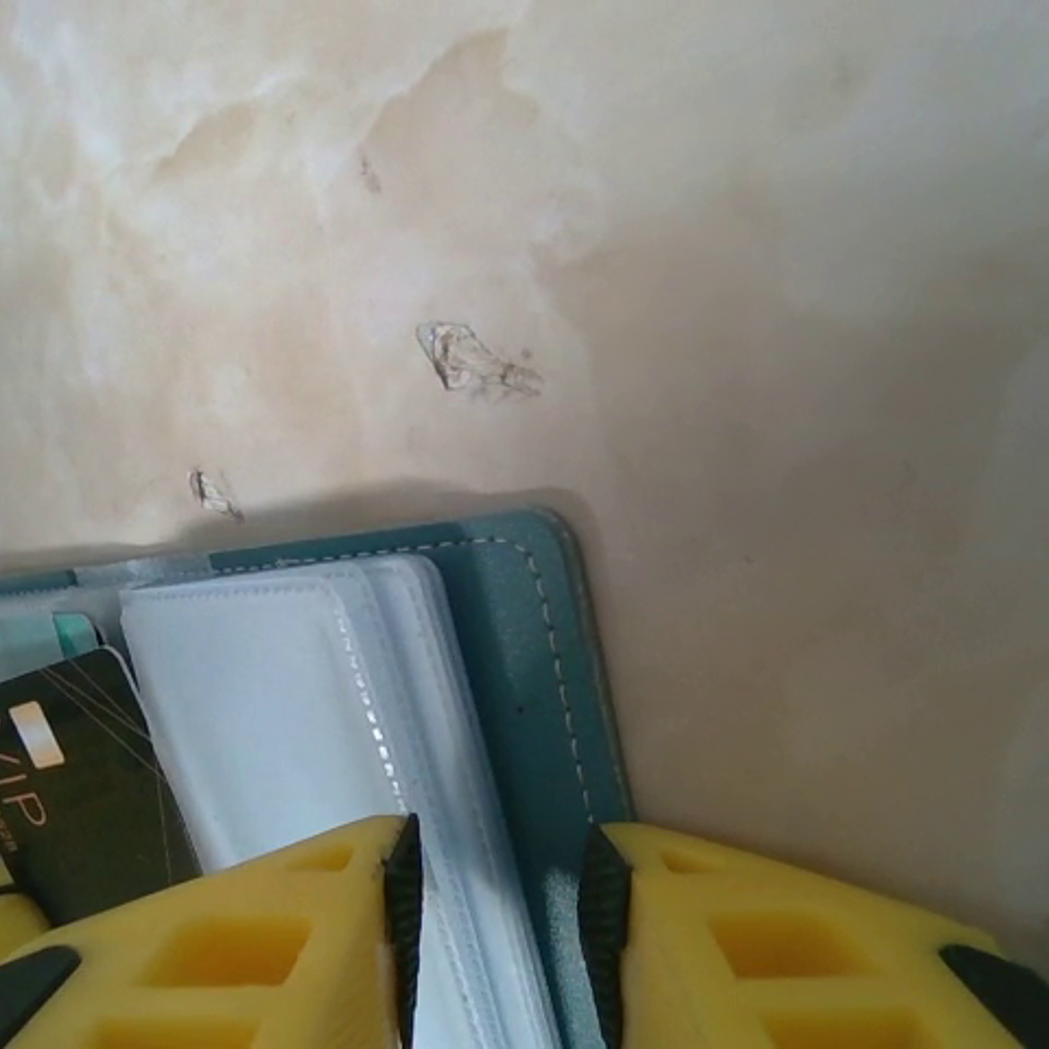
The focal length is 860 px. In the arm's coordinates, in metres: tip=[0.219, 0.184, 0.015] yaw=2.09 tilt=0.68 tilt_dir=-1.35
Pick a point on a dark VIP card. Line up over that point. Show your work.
Dark VIP card: pixel (49, 744)
Where the gripper would land: (513, 858)
Gap right in the picture ≈ -0.085 m
Gap up in the picture ≈ -0.010 m (as if seen from straight overhead; perspective puts the point's pixel above the landing spot)
Picture right, in the arm's axes = (cos(yaw), sin(yaw)) = (cos(2.09), sin(2.09)) = (-0.496, 0.868)
Picture up, in the arm's axes = (-sin(yaw), cos(yaw)) = (-0.868, -0.496)
Move = gap right × picture right + gap up × picture up = -0.085 × (-0.496, 0.868) + (-0.010) × (-0.868, -0.496) = (0.051, -0.069) m
New position = tip + move = (0.219, 0.184) + (0.051, -0.069) = (0.270, 0.115) m
Distance to move = √(0.051² + (-0.069)²) = 0.086 m
Lined up to begin with (within 0.02 m)? 0.086 ≥ 0.02, so no
